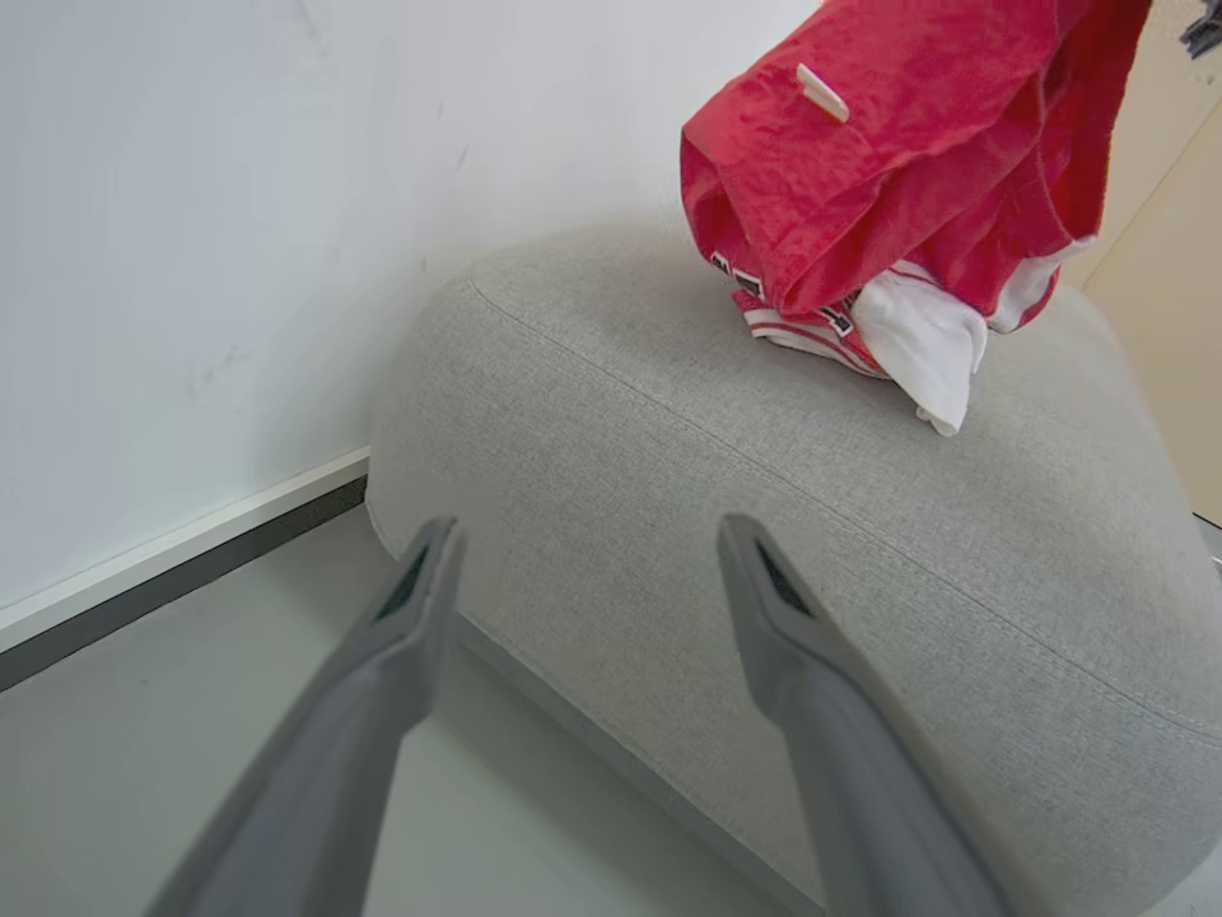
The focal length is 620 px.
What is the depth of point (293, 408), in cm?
53.6
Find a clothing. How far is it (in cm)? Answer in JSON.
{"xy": [882, 191], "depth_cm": 31.5}
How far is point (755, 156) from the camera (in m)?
0.312
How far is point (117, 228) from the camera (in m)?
0.345
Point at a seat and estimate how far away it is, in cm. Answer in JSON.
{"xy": [908, 535], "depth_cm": 31.5}
